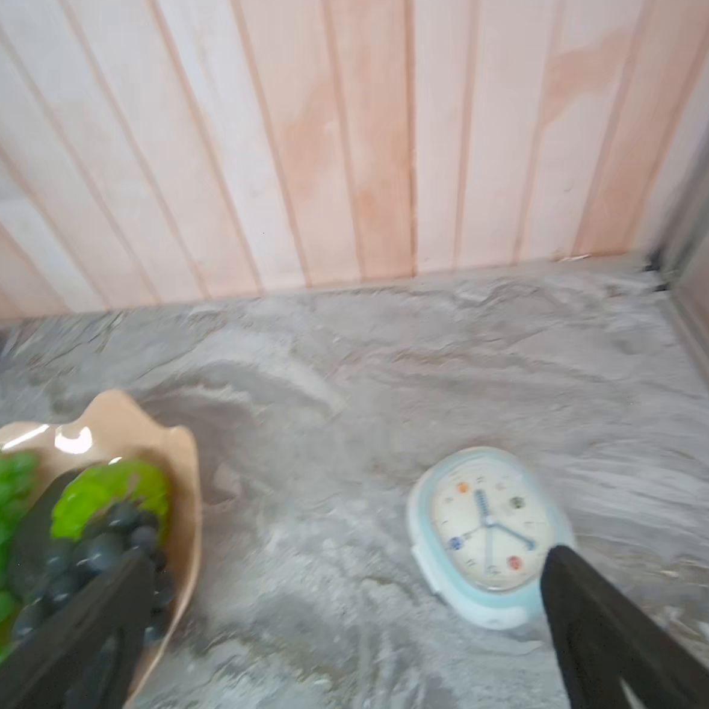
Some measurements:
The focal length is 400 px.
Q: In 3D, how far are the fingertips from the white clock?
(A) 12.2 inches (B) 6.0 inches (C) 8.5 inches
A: (C) 8.5 inches
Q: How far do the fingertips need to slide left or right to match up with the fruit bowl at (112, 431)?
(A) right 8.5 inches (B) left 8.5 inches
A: (B) left 8.5 inches
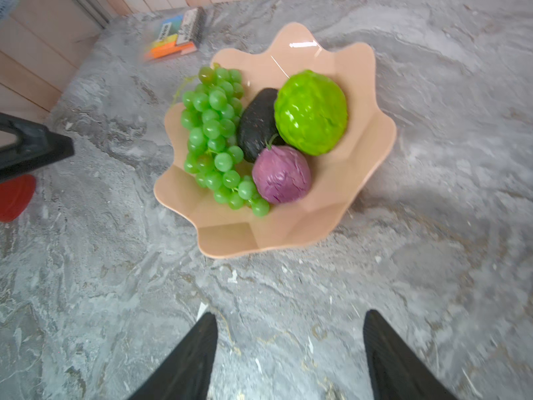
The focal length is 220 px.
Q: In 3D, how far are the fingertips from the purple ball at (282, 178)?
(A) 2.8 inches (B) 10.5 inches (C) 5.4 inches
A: (C) 5.4 inches
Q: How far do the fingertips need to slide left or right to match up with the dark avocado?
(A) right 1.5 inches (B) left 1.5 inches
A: (B) left 1.5 inches
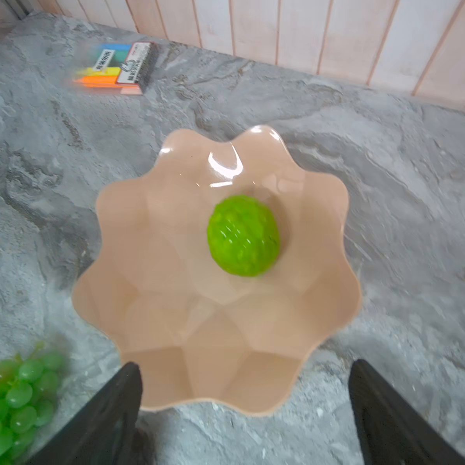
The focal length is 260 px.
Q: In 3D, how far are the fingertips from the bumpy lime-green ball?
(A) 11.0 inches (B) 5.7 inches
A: (B) 5.7 inches
